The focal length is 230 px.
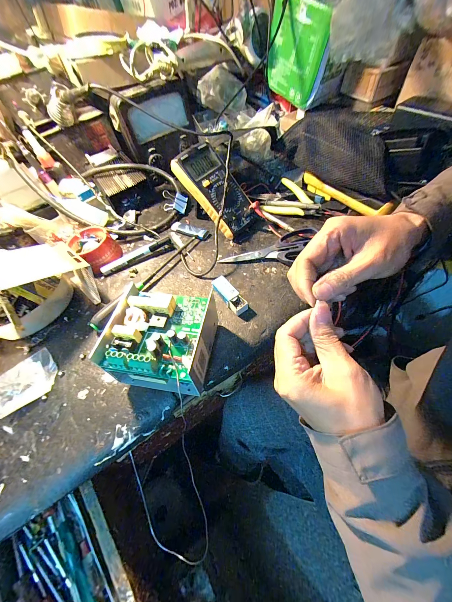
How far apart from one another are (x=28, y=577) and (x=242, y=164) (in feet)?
2.354

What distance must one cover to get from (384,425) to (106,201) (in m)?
0.589

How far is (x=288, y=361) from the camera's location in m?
0.185

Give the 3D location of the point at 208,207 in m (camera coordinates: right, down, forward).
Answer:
(-0.031, -0.170, 0.421)

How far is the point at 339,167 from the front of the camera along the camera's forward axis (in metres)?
0.404

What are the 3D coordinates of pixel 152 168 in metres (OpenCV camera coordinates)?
(-0.166, -0.298, 0.522)

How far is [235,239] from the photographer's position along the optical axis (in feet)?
1.457

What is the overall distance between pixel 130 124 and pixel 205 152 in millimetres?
223

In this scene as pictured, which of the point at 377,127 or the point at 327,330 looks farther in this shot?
the point at 377,127

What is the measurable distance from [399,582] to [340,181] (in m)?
0.488

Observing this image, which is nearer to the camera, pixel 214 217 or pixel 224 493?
pixel 214 217

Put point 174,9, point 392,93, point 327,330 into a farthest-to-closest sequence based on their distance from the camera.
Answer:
point 174,9 > point 392,93 > point 327,330

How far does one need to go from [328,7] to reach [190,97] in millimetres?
303

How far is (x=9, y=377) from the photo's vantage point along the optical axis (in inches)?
12.76

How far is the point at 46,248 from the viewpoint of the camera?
0.391 meters

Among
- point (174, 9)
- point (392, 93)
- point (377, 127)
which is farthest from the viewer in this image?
point (174, 9)

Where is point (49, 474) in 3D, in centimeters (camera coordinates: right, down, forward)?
(-20.0, 19.7, 26.3)

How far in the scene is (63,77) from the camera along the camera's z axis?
1.745ft

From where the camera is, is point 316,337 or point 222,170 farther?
point 222,170

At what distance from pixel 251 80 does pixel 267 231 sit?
39.5 centimetres

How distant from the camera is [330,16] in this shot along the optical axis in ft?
1.205

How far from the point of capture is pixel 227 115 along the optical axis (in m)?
0.512

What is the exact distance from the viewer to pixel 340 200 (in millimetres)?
452
